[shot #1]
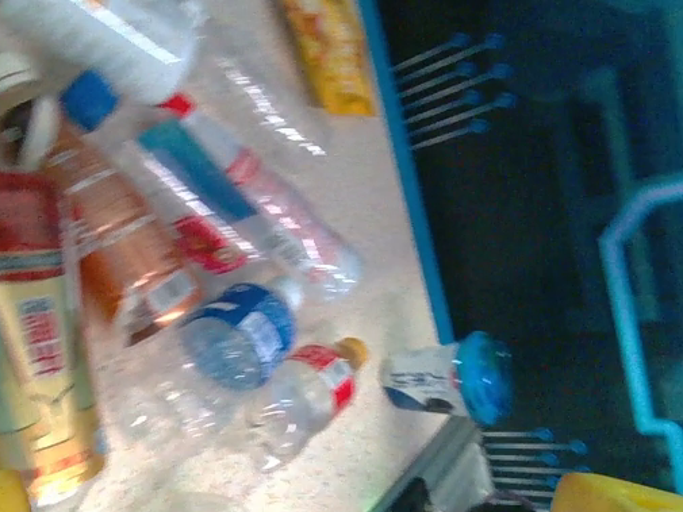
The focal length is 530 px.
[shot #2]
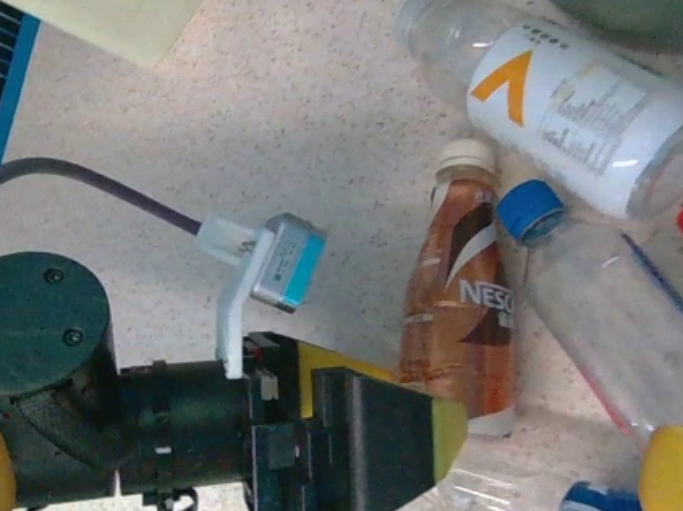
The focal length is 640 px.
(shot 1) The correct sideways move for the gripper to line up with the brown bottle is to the left.
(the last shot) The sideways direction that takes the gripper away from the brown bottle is left.
